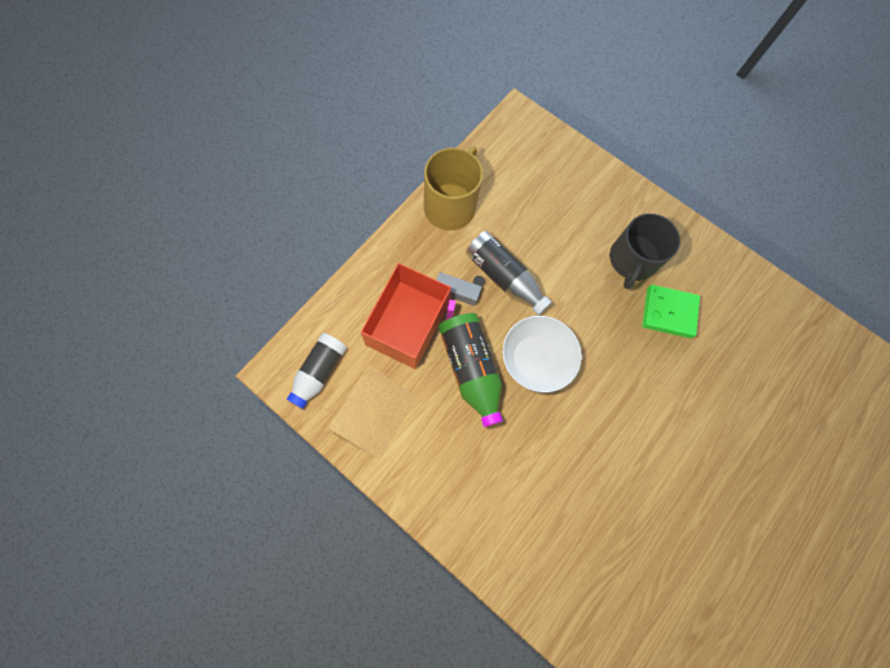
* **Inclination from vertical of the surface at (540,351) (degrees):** 90°
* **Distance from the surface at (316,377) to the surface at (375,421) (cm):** 11 centimeters
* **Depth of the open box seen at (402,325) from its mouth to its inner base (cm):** 8 centimeters
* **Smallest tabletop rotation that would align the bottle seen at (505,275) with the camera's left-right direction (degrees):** 47°
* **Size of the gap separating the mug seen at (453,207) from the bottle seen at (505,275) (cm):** 4 centimeters
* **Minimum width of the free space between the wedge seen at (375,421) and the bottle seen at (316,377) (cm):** 5 centimeters
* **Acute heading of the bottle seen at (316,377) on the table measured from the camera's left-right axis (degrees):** 61°
